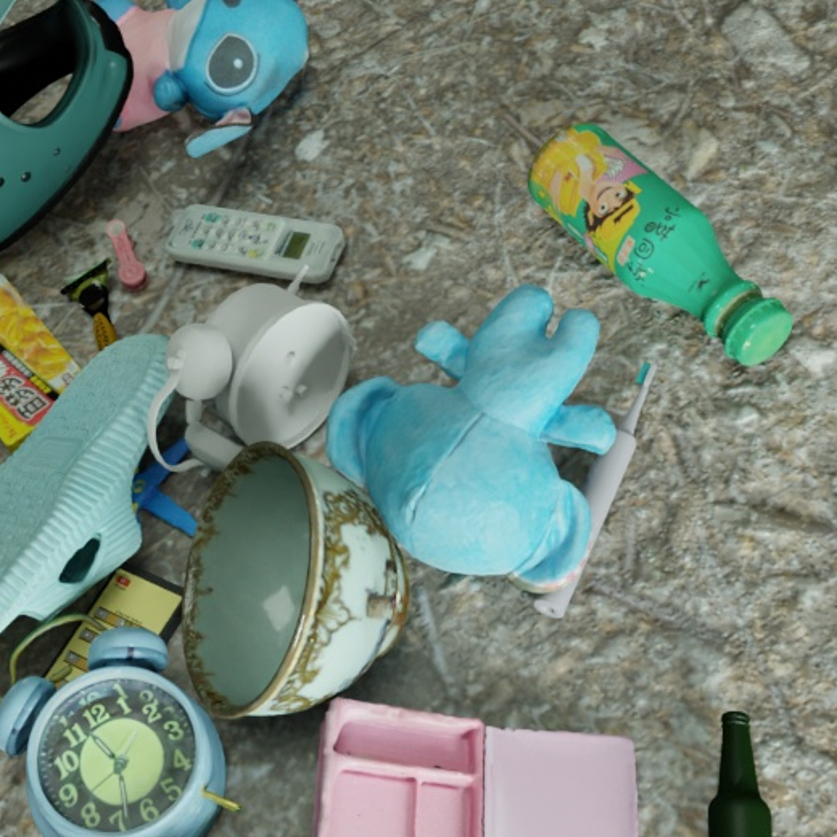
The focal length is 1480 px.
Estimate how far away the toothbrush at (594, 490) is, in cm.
90.9
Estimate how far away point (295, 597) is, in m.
0.814
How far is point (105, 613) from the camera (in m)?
0.916
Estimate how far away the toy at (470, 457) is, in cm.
90.0
